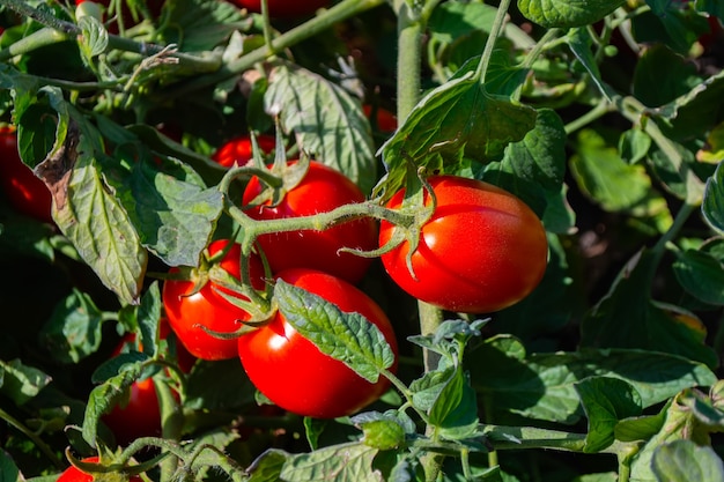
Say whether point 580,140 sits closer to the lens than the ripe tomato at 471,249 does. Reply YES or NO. NO
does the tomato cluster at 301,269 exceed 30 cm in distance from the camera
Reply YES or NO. YES
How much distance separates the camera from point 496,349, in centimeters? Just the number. 61.0
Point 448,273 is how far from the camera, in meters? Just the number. 0.544
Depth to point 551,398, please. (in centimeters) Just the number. 60.2
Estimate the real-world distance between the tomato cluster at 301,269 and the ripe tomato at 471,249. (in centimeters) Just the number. 7.6
